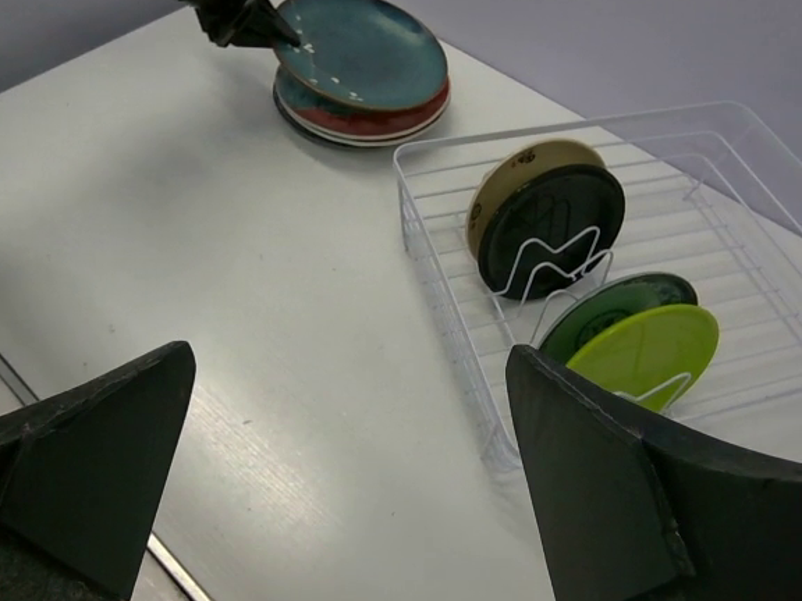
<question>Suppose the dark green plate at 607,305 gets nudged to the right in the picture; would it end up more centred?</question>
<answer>no</answer>
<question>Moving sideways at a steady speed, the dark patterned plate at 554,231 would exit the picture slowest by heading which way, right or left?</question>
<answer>left</answer>
